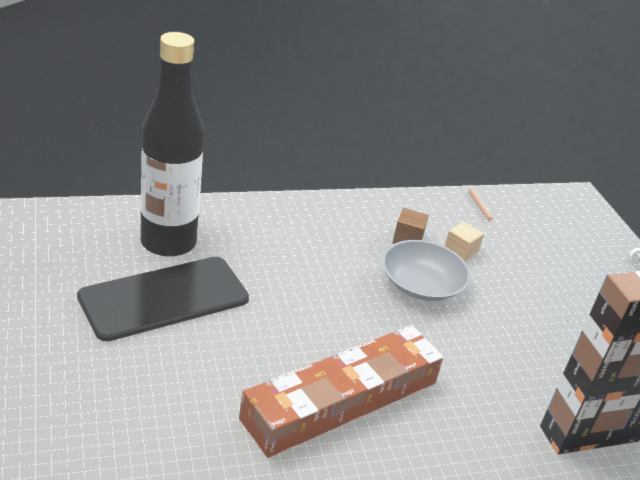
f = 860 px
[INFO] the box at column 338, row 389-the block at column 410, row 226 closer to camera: box
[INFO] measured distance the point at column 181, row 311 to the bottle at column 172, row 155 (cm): 15.0
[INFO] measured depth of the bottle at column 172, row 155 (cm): 82.3
